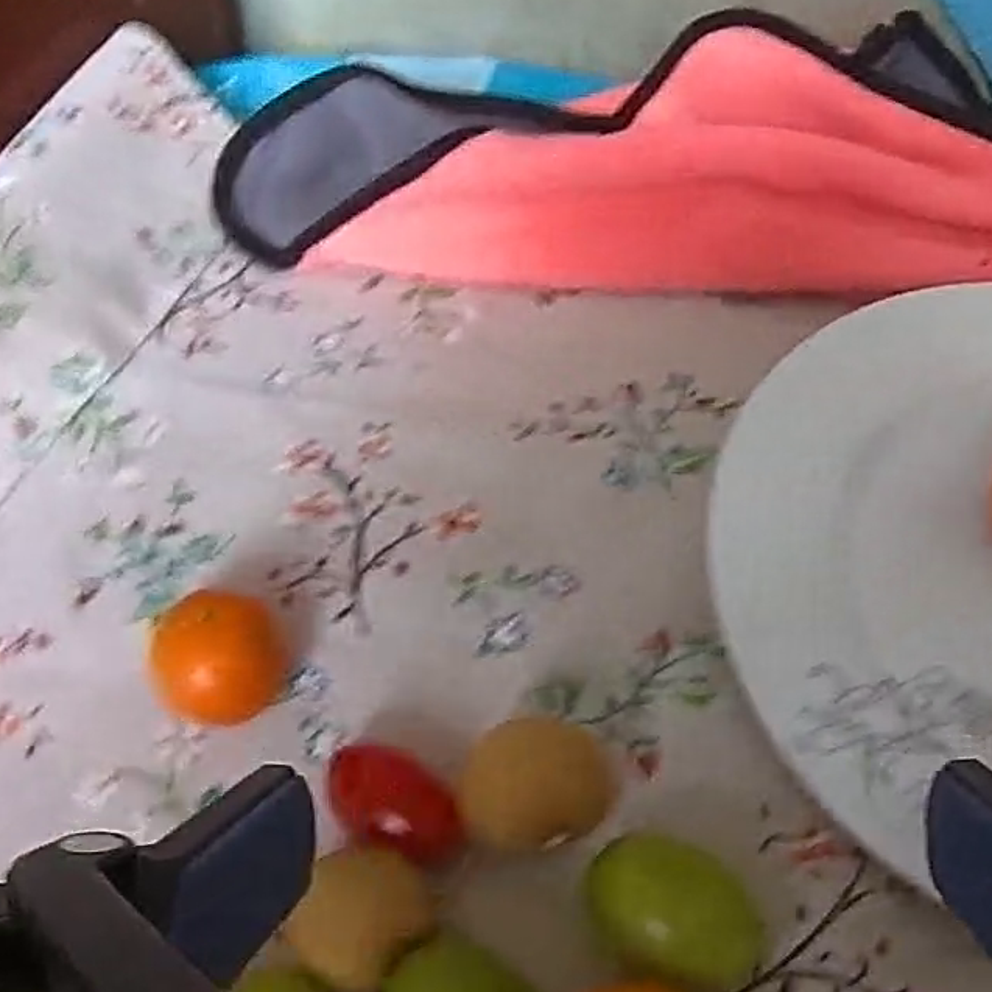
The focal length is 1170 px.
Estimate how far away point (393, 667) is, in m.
0.252
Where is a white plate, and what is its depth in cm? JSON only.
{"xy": [894, 645], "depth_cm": 25.8}
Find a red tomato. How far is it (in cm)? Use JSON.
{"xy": [383, 791], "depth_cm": 21.7}
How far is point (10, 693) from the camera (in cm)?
24.0
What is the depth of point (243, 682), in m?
0.232
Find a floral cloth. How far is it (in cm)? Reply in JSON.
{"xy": [89, 413], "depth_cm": 30.0}
